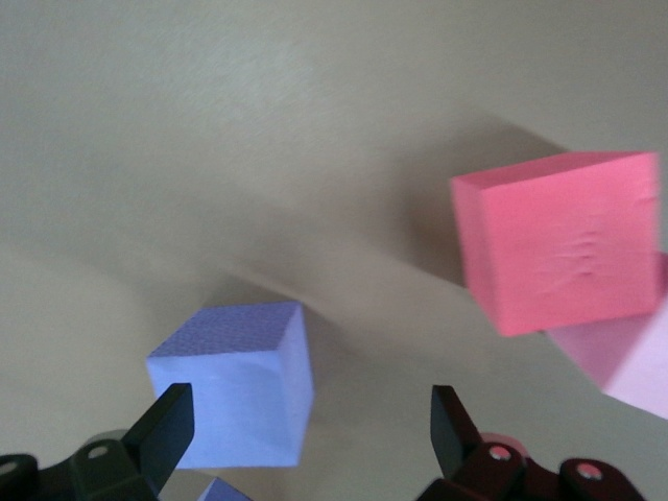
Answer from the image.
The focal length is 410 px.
Input: Give the 3D distance separating the spot at pixel 137,66 and the spot at pixel 595,175. Give it in m.
Output: The distance of the spot at pixel 137,66 from the spot at pixel 595,175 is about 0.217 m.
Input: Order the spot at pixel 197,313 and the spot at pixel 581,244 by distance to the camera: which is closest?
Output: Of the spot at pixel 197,313 and the spot at pixel 581,244, the lower depth value goes to the spot at pixel 581,244.
Input: Depth estimate for the spot at pixel 595,175, please. Give it in m.
Output: The spot at pixel 595,175 sits 0.147 m from the camera.
Input: Is it more than 0.3 m from the camera to the spot at pixel 555,292?
Output: no
Input: Next, the distance between the spot at pixel 555,292 and the spot at pixel 197,313. Give it in m.
Output: A string stretched from the spot at pixel 555,292 to the spot at pixel 197,313 would measure 0.182 m.
Input: how far away is the spot at pixel 427,339 from the camera in this shot
Give it in m.
Output: The spot at pixel 427,339 lies at roughly 0.231 m from the camera.
